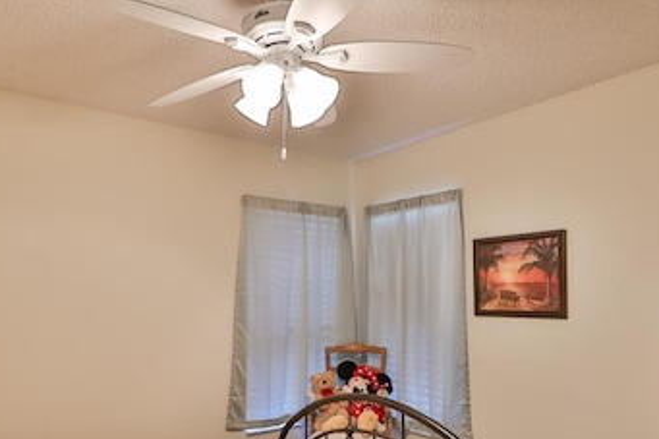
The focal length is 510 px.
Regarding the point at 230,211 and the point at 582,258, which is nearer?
the point at 582,258

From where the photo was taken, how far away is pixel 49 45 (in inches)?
94.4

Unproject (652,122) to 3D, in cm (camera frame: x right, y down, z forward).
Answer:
(161, -46, 267)

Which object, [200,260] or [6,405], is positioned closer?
[6,405]

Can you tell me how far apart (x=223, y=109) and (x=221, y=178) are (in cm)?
57

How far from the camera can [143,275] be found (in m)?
3.18

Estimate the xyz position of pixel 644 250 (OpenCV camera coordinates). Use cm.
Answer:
(160, 18, 262)

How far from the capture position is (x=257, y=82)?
1860 mm

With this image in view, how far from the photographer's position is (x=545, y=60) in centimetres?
264

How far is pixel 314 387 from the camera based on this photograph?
350 cm

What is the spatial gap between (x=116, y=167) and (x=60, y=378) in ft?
4.30

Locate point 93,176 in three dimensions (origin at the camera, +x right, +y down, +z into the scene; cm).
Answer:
(-144, -24, 309)

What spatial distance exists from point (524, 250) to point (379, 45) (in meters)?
1.89

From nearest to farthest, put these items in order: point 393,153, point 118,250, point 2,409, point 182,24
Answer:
point 182,24, point 2,409, point 118,250, point 393,153

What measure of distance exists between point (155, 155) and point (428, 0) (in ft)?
6.59

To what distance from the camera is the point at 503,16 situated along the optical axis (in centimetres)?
223

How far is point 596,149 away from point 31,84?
3070 mm

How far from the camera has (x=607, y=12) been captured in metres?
2.22

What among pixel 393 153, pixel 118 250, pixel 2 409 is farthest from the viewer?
pixel 393 153

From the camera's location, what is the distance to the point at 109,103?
306 cm

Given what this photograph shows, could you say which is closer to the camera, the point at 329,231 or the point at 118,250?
the point at 118,250

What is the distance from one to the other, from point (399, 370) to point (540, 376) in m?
1.08

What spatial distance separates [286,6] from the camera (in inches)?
70.8
